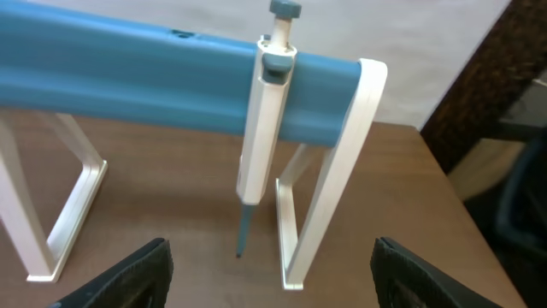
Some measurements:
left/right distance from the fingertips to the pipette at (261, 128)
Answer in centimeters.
Around 1.0 cm to the left.

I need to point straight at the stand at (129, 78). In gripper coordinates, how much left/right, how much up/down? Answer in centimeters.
Move 10.3 cm to the left and 2.9 cm up.

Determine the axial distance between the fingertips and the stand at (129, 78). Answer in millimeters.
I'd say 124 mm.

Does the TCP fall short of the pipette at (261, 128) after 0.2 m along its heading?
No.

